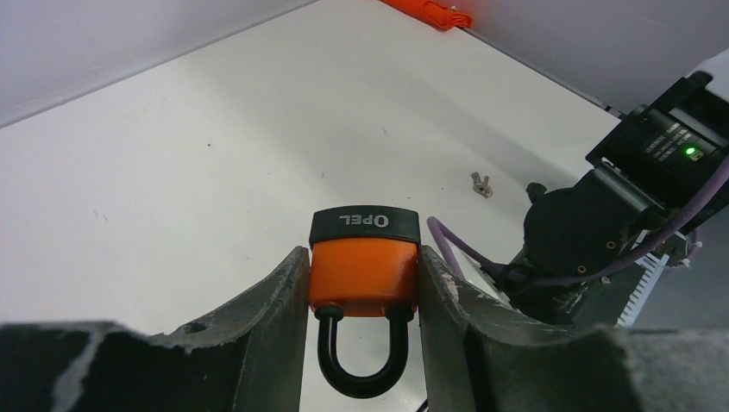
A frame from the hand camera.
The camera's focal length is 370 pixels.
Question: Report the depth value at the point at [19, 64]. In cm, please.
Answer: 56.0 cm

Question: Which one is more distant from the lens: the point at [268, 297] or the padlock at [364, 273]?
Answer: the padlock at [364, 273]

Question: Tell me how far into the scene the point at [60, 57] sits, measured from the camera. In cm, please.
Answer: 59.2 cm

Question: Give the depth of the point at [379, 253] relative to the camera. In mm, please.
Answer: 141 mm

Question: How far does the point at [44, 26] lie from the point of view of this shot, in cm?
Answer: 55.4 cm

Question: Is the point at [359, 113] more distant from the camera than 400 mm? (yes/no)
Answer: yes

